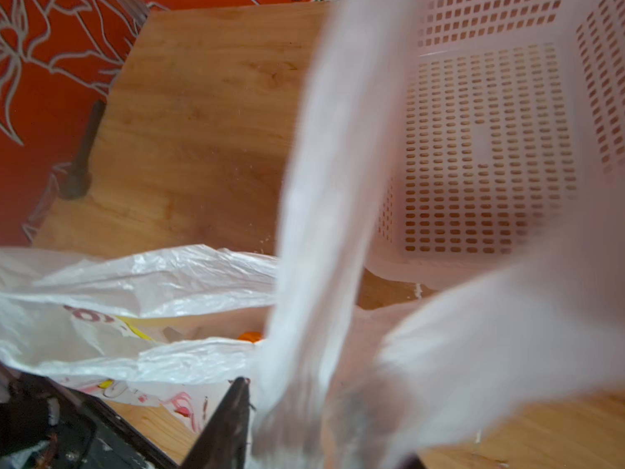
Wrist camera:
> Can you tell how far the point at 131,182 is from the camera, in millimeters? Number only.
520
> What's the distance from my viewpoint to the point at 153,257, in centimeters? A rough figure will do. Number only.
17
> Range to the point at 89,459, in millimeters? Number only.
383
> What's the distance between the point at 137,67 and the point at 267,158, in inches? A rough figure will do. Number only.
17
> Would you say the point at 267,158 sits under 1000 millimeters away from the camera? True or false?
true
